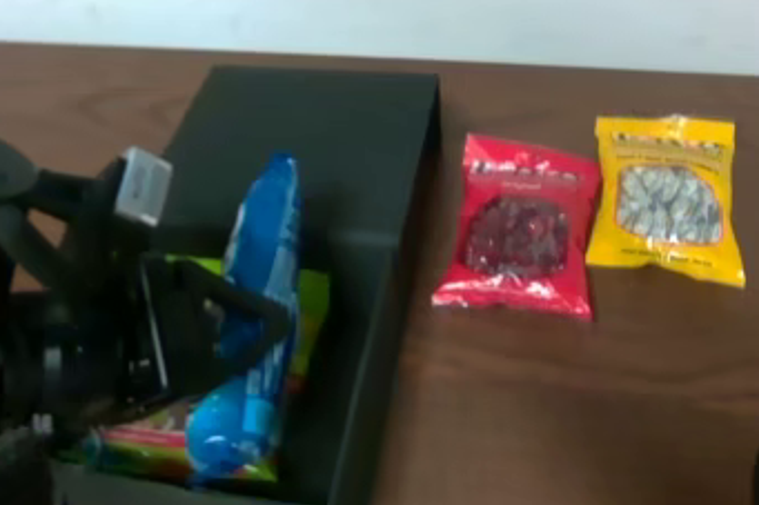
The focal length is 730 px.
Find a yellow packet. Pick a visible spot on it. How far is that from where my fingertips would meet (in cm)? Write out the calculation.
Where the fingertips would meet: pixel (390, 485), depth ≈ 9.5 cm
Yellow packet: pixel (668, 156), depth ≈ 58.5 cm
Forward = object depth - fingertip depth = 58.5 - 9.5 = 49.0 cm
Right of the fingertips ≈ 22.5 cm
Down from the fingertips ≈ -8.6 cm
Straight-line distance = √(forward² + right² + down²) = √(49.0² + 22.5² + (-8.6)²) = 54.6 cm
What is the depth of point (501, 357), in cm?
51.1
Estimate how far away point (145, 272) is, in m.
0.324
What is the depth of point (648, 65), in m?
0.720
